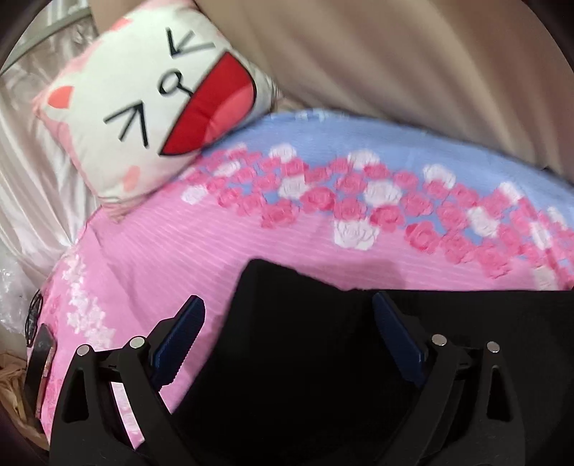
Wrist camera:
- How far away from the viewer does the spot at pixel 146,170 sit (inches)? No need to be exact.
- It's about 11 inches away.
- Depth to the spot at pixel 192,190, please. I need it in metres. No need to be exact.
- Looks like 0.27 metres.
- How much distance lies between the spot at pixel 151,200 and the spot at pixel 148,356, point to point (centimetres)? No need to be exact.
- Approximately 29 centimetres.
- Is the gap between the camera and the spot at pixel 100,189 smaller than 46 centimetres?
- yes
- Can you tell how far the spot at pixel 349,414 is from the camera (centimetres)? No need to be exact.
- Its depth is about 8 centimetres.
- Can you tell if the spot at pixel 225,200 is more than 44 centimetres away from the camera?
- no
